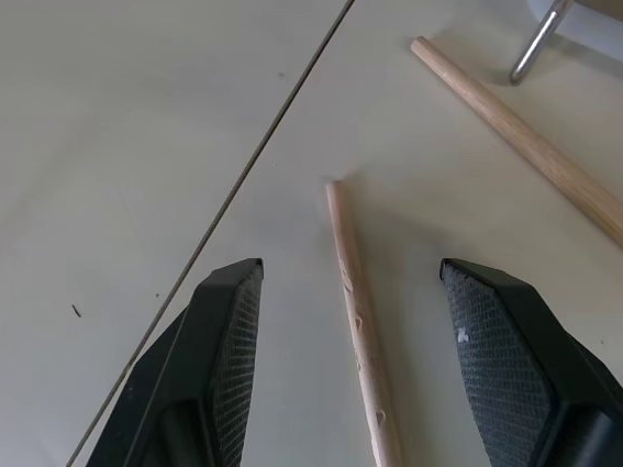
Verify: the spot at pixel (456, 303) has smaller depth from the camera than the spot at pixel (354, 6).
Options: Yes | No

Yes

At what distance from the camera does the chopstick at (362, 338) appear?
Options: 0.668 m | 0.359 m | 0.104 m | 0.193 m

0.104 m

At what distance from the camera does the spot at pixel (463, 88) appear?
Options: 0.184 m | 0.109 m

0.109 m

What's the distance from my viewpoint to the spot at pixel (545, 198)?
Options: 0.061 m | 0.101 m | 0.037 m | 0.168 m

0.101 m

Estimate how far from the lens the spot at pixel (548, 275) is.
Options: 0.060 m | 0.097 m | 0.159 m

0.097 m

